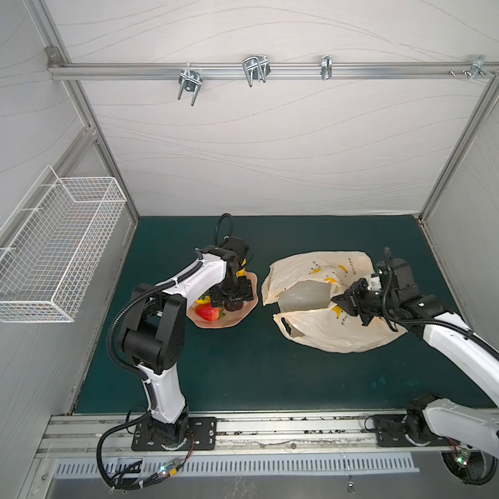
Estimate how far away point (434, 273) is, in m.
1.09
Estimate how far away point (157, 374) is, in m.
0.51
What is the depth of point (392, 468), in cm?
71.3
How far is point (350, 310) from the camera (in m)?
0.74
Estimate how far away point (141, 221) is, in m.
1.26
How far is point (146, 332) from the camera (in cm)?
50.9
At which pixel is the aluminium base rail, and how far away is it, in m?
(65, 437), 0.758 m
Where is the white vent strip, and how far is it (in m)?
(106, 468), 0.713 m
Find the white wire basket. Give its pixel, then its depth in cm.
(42, 264), 70.0 cm
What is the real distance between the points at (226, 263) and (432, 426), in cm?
55.0
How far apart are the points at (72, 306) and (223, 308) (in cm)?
42.5
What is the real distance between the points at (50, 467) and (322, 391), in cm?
67.7
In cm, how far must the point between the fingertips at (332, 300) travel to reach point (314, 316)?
8.7
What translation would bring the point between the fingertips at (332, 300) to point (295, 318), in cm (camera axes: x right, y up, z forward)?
-10.5, -3.6, -6.0
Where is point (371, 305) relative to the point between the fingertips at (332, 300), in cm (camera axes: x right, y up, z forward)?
6.6, 0.9, -11.6
